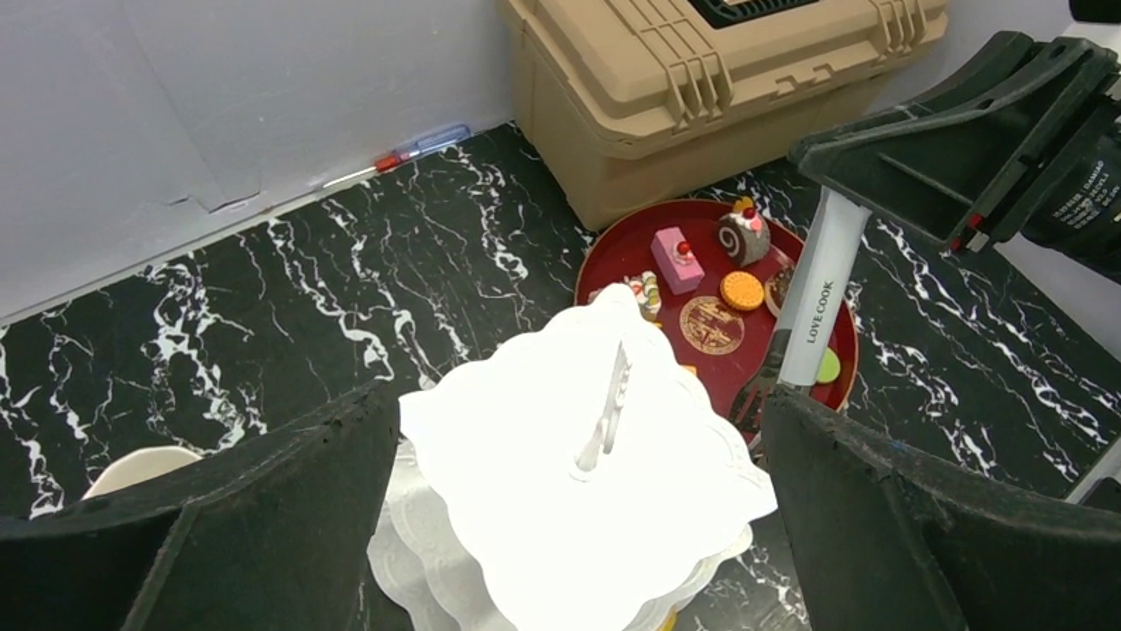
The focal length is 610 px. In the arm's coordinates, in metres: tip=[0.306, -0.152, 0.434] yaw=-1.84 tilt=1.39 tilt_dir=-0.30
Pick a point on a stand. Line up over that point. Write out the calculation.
Stand: at (579, 496)
Spot straight below the gripper: (528, 520)
Gap right in the image ≈ 0.024 m
Gap up in the image ≈ 0.013 m
Image right, in the arm's axes = (cos(yaw), sin(yaw)) = (cos(-1.84), sin(-1.84)) = (-0.266, -0.964)
Image up, in the arm's axes = (-sin(yaw), cos(yaw)) = (0.964, -0.266)
Move = gap right × image right + gap up × image up = 0.024 × (-0.266, -0.964) + 0.013 × (0.964, -0.266) = (0.006, -0.027) m
Goal = tip + move = (0.306, -0.152) + (0.006, -0.027) = (0.312, -0.179) m
Distance to move = √(0.006² + (-0.027)²) = 0.028 m
Lined up before the move (within 0.02 m)? 0.028 ≥ 0.02, so no
